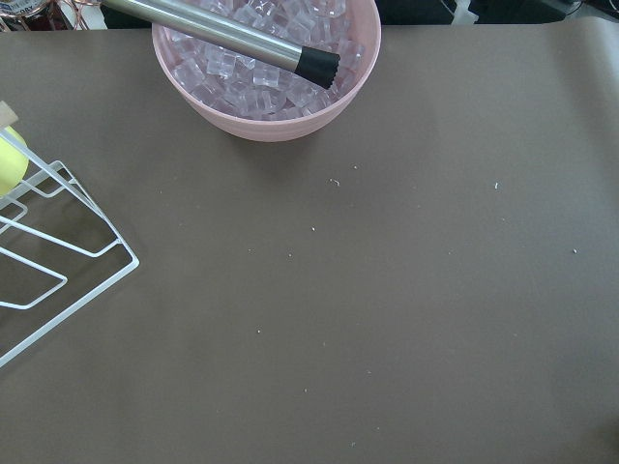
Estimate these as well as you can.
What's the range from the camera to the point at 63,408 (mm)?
377mm

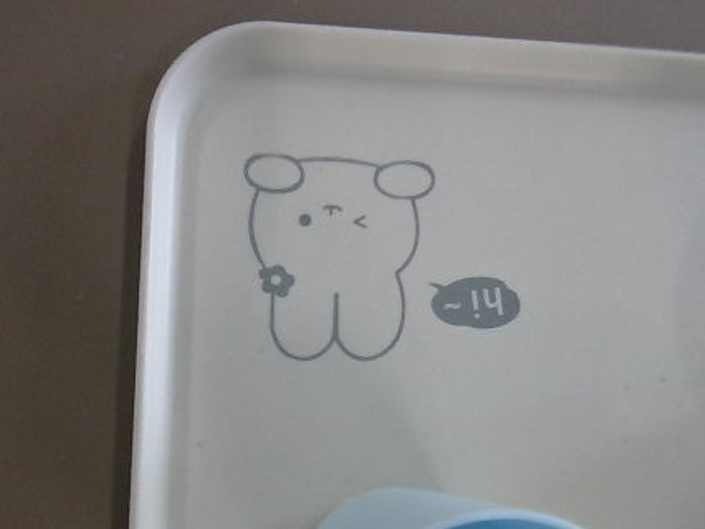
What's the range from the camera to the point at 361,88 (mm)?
246mm

